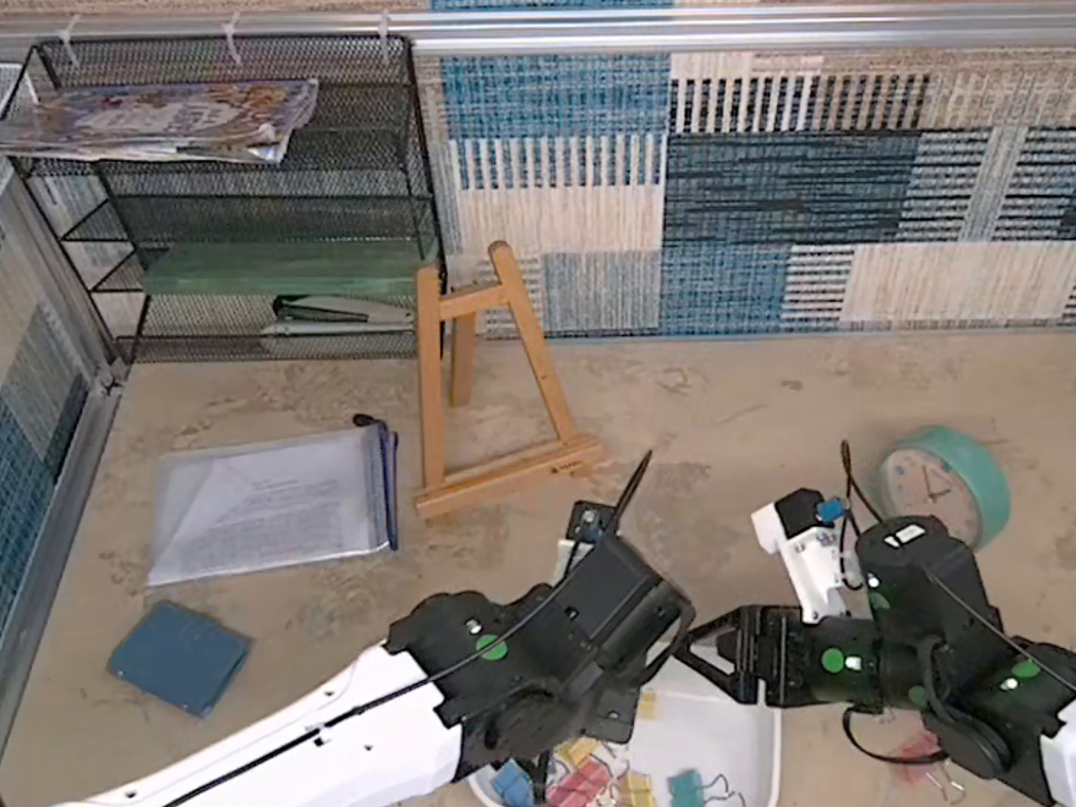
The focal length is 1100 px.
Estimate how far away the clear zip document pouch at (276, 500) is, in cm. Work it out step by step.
Real size ~ 24.3 cm
Edges: (155, 520), (397, 481)
Size in pixels = sqrt((397 - 155)**2 + (520 - 481)**2) = 245 px
Distance from the camera = focal length * real size / size in pixels = 1100 * 24.3 / 245 = 109.1 cm
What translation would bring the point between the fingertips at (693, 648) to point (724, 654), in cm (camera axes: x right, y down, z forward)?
2.5, 0.7, 1.6
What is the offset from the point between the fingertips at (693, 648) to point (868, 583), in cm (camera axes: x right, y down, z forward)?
9.1, -6.7, -14.8
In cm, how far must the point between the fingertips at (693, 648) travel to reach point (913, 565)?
22.2
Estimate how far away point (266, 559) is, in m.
1.04
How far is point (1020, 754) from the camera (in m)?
0.60
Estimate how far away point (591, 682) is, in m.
0.59
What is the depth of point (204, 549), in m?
1.05
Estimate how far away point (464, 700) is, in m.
0.51
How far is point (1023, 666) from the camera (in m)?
0.63
